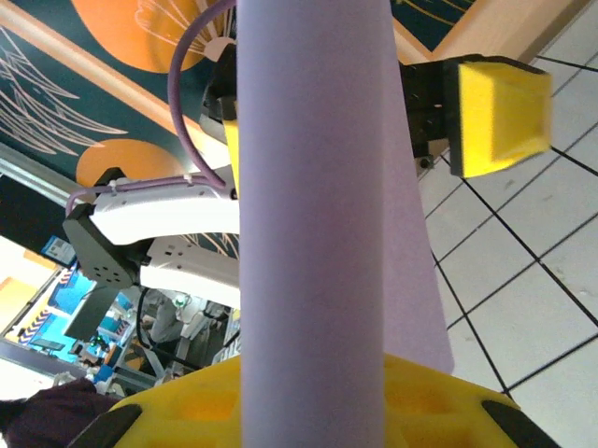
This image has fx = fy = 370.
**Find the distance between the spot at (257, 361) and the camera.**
Looks like 4.9 cm.

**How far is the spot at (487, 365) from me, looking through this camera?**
Its depth is about 37.9 cm.

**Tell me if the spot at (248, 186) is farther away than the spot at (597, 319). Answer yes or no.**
No.

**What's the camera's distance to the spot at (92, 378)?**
The camera is 286.5 cm from the spot at (92, 378).

